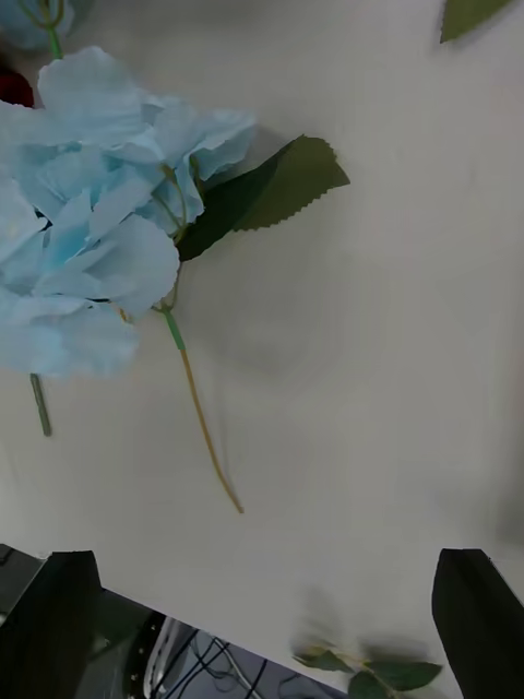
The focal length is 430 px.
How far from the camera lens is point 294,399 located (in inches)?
10.79

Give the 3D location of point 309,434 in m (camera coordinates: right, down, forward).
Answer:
(0.034, 0.054, 0.279)

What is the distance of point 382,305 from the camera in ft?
0.755

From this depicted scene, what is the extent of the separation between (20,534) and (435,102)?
569mm

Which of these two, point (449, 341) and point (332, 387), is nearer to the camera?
point (449, 341)

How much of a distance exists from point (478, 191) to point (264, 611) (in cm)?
35.3

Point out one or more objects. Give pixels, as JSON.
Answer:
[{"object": "blue flower", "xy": [87, 217]}]

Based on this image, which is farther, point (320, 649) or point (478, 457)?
point (320, 649)

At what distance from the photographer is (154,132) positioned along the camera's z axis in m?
0.179

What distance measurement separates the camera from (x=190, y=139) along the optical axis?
0.621 ft

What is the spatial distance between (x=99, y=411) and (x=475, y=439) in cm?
27.8

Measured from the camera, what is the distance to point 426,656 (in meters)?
0.308

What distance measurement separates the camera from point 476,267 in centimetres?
20.6

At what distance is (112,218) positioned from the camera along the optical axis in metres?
0.170

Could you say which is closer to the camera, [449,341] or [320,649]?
[449,341]

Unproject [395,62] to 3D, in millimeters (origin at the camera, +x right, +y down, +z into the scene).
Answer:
(62, -129, 189)

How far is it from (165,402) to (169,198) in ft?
0.541

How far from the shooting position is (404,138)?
198mm
